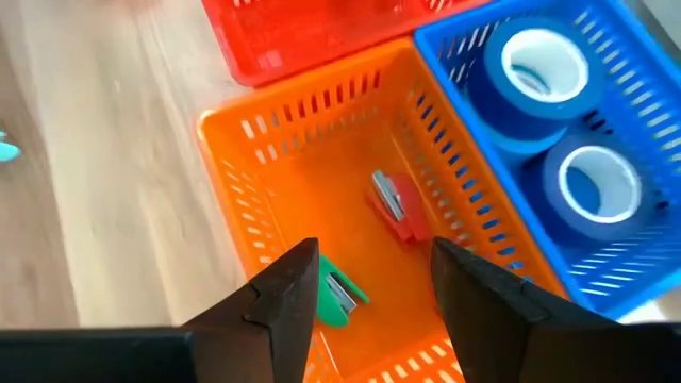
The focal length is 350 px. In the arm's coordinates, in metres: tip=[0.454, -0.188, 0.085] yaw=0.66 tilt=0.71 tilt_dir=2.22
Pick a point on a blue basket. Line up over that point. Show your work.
Blue basket: pixel (629, 115)
Going straight down, the gripper lands at: (363, 279)
Gap right in the picture ≈ 0.147 m
Gap up in the picture ≈ 0.087 m
Picture right, in the arm's axes = (cos(yaw), sin(yaw)) = (cos(0.66), sin(0.66)) = (0.790, 0.613)
Picture up, in the arm's axes = (-sin(yaw), cos(yaw)) = (-0.613, 0.790)
Move = gap right × picture right + gap up × picture up = 0.147 × (0.790, 0.613) + 0.087 × (-0.613, 0.790) = (0.063, 0.159) m
Target = tip + move = (0.454, -0.188) + (0.063, 0.159) = (0.517, -0.029) m
Distance to move = √(0.063² + 0.159²) = 0.171 m
Already lined up (within 0.02 m)? 0.171 ≥ 0.02, so no
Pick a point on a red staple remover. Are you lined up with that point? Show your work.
Red staple remover: pixel (396, 205)
Going straight down, the gripper lands at: (363, 279)
Gap right in the picture ≈ 0.018 m
Gap up in the picture ≈ 0.040 m
Picture right, in the arm's axes = (cos(yaw), sin(yaw)) = (cos(0.66), sin(0.66)) = (0.790, 0.613)
Picture up, in the arm's axes = (-sin(yaw), cos(yaw)) = (-0.613, 0.790)
Move = gap right × picture right + gap up × picture up = 0.018 × (0.790, 0.613) + 0.040 × (-0.613, 0.790) = (-0.010, 0.043) m
Target = tip + move = (0.454, -0.188) + (-0.010, 0.043) = (0.444, -0.145) m
Distance to move = √((-0.010)² + 0.043²) = 0.044 m
Lined up (within 0.02 m)? 0.044 ≥ 0.02, so no
